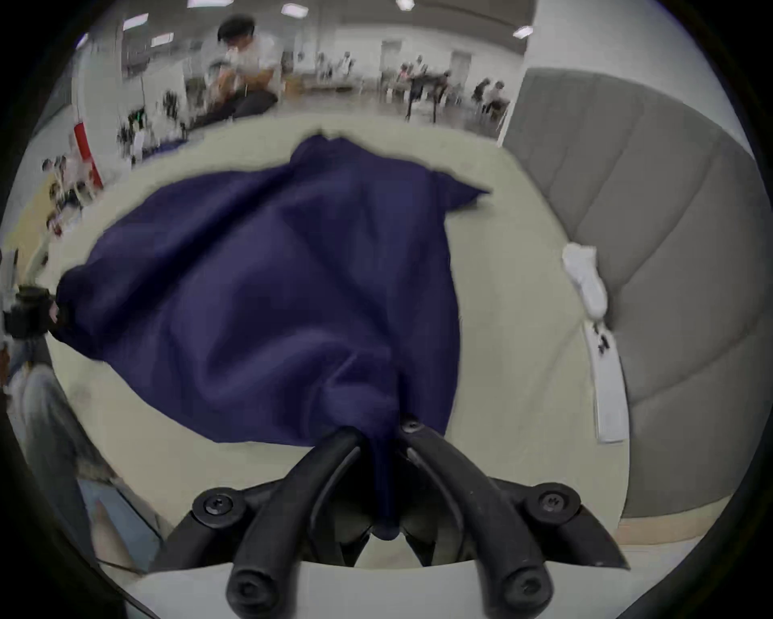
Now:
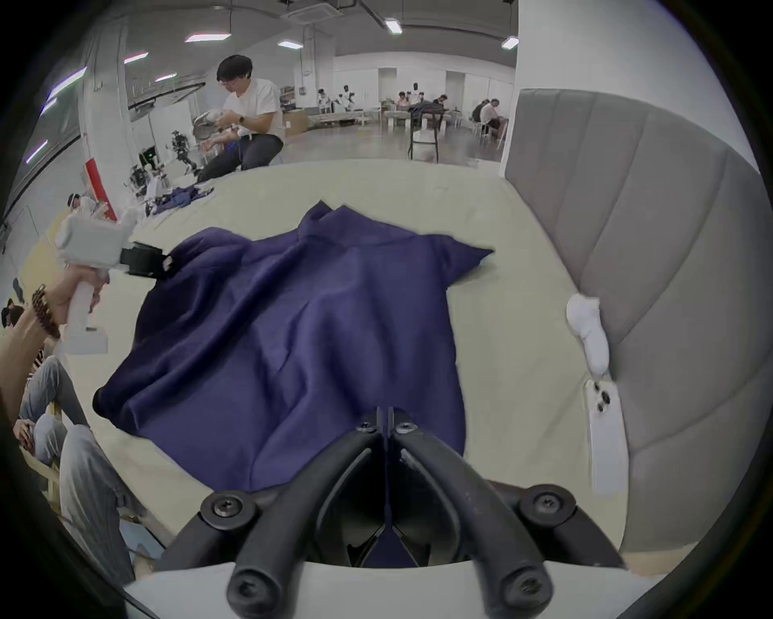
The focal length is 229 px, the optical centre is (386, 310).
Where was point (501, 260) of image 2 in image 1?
[498, 203]
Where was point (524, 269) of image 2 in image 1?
[520, 216]
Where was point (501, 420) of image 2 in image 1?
[502, 345]
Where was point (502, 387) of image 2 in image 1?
[502, 312]
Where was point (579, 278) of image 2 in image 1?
[574, 232]
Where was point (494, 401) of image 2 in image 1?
[494, 325]
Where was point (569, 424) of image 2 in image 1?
[571, 362]
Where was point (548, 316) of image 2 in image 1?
[544, 259]
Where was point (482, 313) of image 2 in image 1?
[478, 243]
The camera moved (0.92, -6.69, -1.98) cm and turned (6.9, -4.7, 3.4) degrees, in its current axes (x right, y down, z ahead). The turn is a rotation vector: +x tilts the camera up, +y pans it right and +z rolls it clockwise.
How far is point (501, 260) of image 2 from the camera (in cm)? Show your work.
Same point in image 1: (498, 203)
Lens distortion: too large to triangulate
Depth: about 37.5 cm
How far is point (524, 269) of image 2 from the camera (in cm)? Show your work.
Same point in image 1: (520, 216)
Lens distortion: too large to triangulate
Depth: about 36.3 cm
